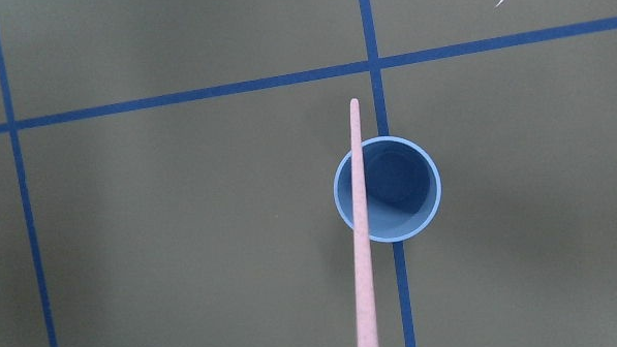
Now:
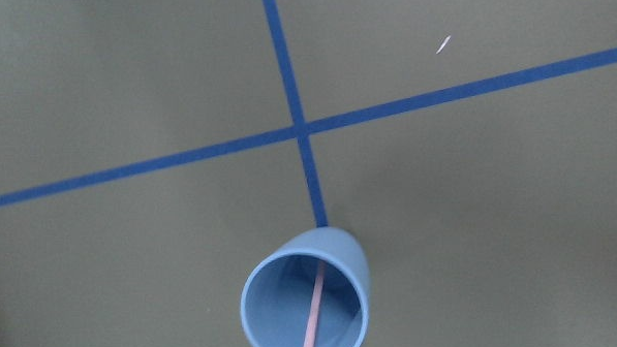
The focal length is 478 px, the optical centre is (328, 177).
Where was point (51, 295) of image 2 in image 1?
[135, 198]
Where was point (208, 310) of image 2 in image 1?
[276, 217]
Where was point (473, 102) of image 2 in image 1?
[522, 50]
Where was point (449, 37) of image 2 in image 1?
out of view
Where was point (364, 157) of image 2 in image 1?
[426, 90]
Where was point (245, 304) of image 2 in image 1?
[336, 182]
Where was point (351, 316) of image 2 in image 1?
[411, 213]
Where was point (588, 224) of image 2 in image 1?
[609, 157]
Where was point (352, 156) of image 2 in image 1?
[416, 89]
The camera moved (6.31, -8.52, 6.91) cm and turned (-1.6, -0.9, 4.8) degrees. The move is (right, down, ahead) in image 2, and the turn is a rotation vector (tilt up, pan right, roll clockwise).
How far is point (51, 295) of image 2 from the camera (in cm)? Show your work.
In image 1: (135, 198)
Lens distortion: small
Corrected for the turn = (135, 198) rotated by (1.6, 0.9, -4.8) degrees = (146, 200)
Disparity in x = 146 - 51 = 95 px
Pixels from centre = 146 - 328 = -182 px
Depth = (focal length * move right - pixels from centre * move ahead) / disparity = (478 * 6.31 - (-182) * 6.91) / 95 = (3016.18 - (-1257.62)) / 95 = 4273.8 / 95 = 45.0 cm
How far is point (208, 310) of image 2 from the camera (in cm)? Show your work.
In image 1: (276, 217)
Lens distortion: small
Corrected for the turn = (276, 217) rotated by (1.6, 0.9, -4.8) degrees = (287, 207)
Disparity in y = 207 - 310 = -103 px
Pixels from centre = 207 - 177 = 30 px
Depth = (focal length * move down - pixels from centre * move ahead) / disparity = (478 * (-8.52) - 30 * 6.91) / (-103) = (-4072.56 - 207.3) / (-103) = -4279.86 / (-103) = 41.6 cm
